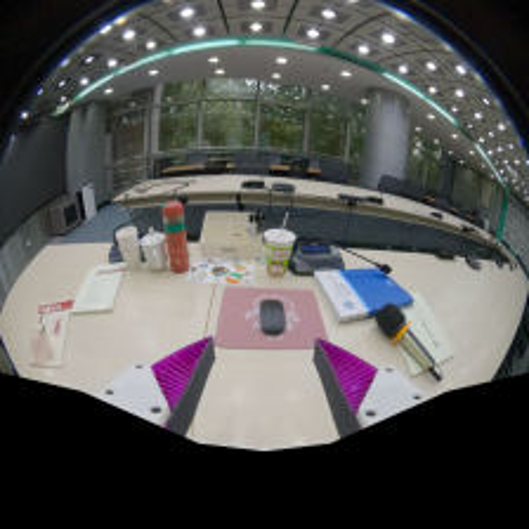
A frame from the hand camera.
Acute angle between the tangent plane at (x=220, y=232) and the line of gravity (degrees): 42
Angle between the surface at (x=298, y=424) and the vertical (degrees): 90
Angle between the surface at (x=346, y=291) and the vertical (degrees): 88
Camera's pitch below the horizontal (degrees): 33
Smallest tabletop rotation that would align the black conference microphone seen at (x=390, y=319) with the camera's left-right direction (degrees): 50
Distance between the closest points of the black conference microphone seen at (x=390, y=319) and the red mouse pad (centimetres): 13.0
